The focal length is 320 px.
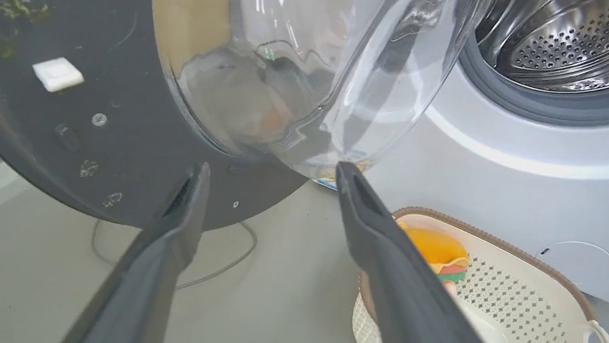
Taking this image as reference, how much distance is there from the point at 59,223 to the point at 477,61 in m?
0.856

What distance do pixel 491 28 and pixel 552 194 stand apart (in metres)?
0.438

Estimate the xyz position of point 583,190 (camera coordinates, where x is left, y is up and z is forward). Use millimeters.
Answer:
(-433, -29, 518)

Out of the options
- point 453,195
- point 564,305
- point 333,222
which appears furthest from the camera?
point 333,222

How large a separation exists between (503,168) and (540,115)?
0.099m

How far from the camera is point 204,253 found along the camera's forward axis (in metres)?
0.639

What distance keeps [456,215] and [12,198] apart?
3.231 feet

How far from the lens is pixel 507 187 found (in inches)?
22.32

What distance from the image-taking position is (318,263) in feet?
2.137

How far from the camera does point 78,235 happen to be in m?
0.636

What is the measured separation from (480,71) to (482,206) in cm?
25.2

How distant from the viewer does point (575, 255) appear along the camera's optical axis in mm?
591

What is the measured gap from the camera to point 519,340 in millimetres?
556

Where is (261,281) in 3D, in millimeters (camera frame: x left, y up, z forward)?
(83, -206, 613)

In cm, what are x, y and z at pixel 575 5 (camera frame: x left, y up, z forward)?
(-57.2, 35.0, 67.2)

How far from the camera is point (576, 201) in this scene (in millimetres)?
532

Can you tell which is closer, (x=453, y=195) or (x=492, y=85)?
(x=492, y=85)

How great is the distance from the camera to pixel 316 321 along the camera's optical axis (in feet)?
1.873

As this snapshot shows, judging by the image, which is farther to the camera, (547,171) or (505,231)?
(505,231)

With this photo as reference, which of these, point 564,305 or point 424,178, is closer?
point 564,305

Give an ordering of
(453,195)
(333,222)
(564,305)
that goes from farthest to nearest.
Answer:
(333,222) → (453,195) → (564,305)

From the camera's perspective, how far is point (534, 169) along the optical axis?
1.752 feet
